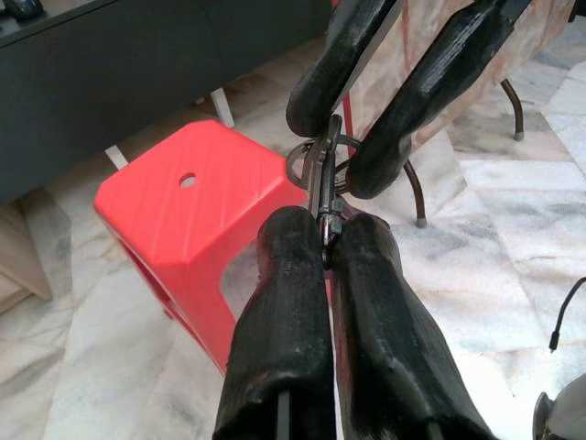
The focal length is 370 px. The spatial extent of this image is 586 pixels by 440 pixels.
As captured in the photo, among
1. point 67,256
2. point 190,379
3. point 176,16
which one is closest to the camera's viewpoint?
point 190,379

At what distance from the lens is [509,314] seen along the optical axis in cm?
82.3

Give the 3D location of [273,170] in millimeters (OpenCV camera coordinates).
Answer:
(-36, -78, 579)

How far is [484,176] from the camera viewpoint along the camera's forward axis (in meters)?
1.075

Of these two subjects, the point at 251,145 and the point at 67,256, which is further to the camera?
the point at 67,256

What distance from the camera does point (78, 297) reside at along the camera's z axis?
3.413 feet

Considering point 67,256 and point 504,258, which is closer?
point 504,258

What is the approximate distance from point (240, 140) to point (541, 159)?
36.55 inches

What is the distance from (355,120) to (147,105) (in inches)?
26.46

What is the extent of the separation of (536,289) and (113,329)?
1.035 metres

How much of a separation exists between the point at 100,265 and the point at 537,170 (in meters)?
1.305

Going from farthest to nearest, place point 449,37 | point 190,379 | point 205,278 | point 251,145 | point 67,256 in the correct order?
point 67,256 → point 190,379 → point 251,145 → point 205,278 → point 449,37

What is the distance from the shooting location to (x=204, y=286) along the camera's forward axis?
0.536 meters

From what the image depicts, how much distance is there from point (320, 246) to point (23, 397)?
1.121 m

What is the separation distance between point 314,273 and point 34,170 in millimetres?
1128

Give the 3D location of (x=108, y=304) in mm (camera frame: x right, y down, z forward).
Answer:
(-511, 227, 1008)

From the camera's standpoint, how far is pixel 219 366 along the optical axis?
0.703 metres

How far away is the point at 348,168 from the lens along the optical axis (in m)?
0.122

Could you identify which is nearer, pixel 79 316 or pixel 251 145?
pixel 251 145

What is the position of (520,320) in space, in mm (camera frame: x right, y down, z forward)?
(491, 217, 813)

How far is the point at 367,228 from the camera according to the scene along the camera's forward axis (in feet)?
0.278

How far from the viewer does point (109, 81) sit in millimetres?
951

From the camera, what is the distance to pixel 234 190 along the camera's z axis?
1.855ft
